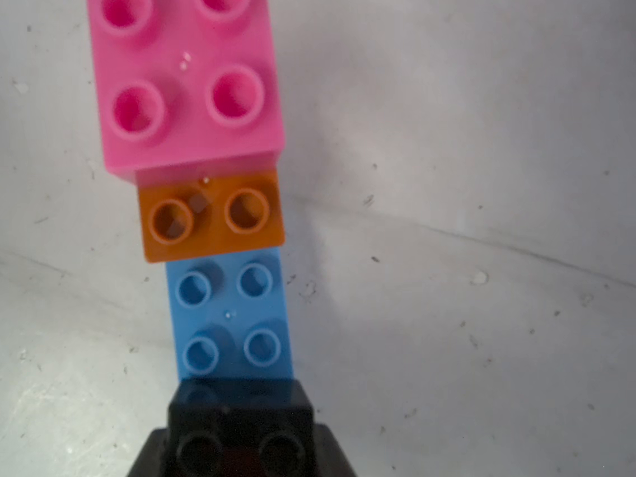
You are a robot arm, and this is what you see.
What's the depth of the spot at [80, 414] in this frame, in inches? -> 4.2in
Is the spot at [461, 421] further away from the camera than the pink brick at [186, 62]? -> Yes
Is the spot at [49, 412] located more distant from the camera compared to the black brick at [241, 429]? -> Yes
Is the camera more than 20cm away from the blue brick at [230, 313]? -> No
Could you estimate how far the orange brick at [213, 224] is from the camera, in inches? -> 3.1in
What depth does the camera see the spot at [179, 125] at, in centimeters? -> 6.2cm
